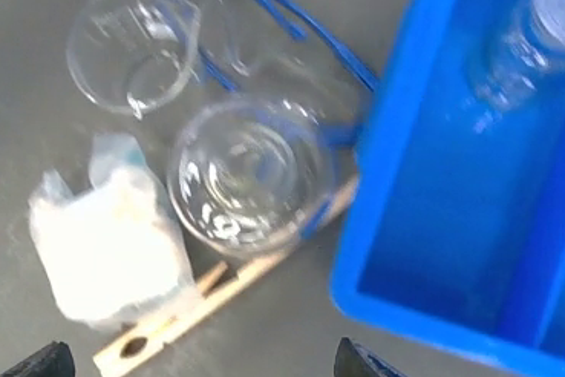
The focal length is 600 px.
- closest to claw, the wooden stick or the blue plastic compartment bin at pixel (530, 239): The wooden stick
